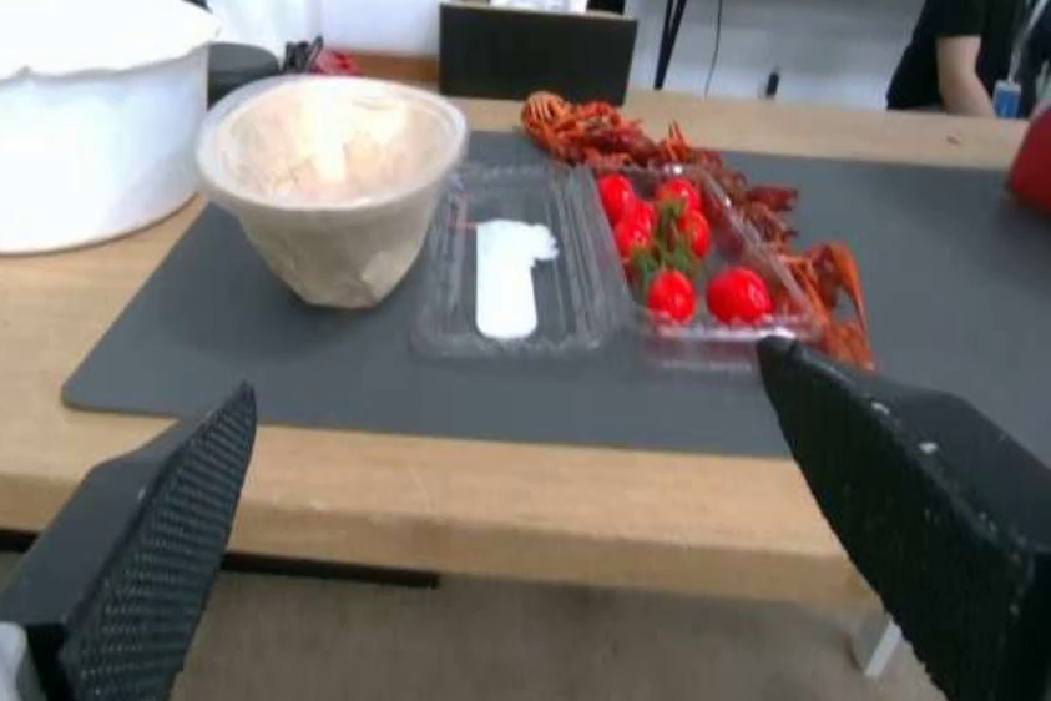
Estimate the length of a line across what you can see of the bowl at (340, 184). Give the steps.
Actual size ≈ 13.1 cm
Edge pixels: (205, 122), (428, 224)
Size in the image = √((428 − 205)² + (224 − 122)²) = 245 px
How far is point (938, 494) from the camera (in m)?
0.075
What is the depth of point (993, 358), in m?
0.344
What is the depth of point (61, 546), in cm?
7.6
